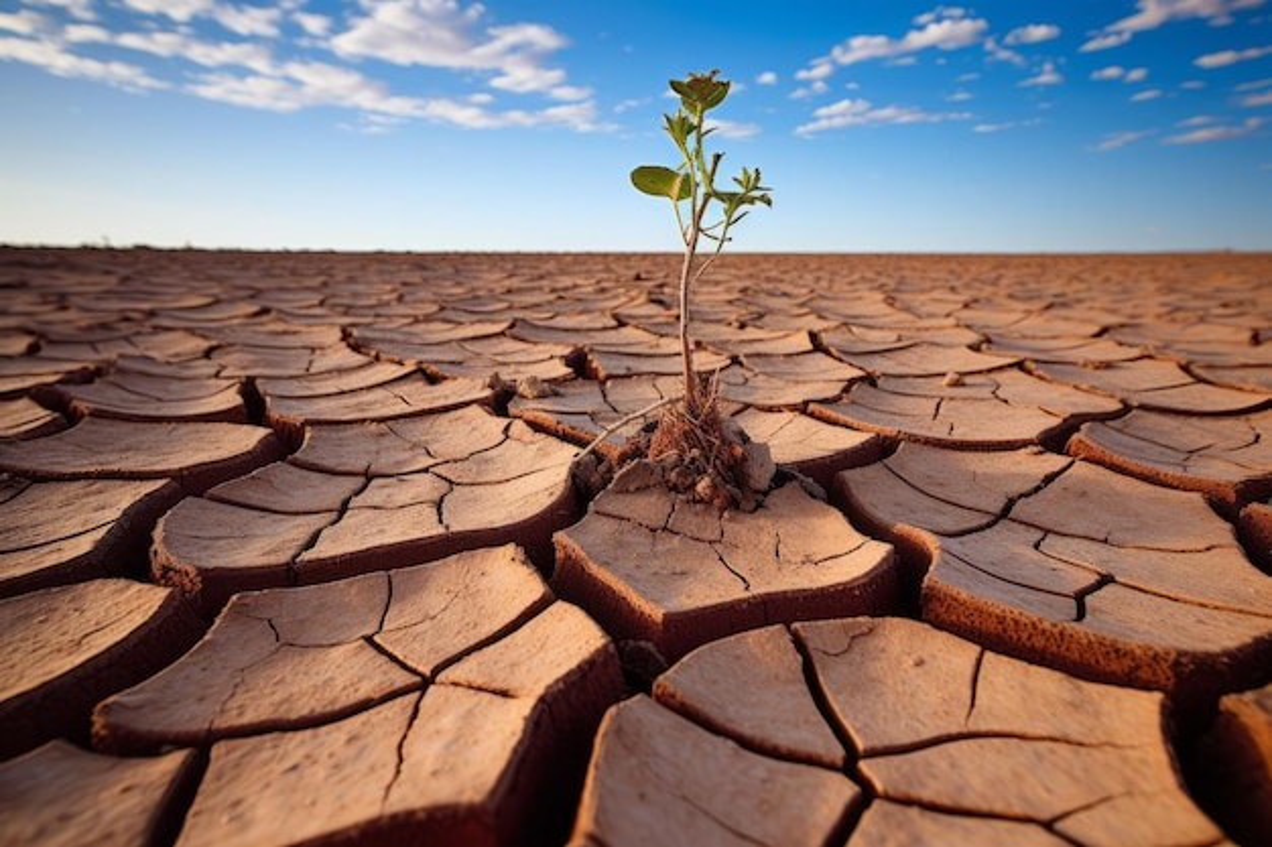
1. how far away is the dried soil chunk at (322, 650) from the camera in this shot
The range from the camera to the dried soil chunk at (322, 650) is 34.0 cm.
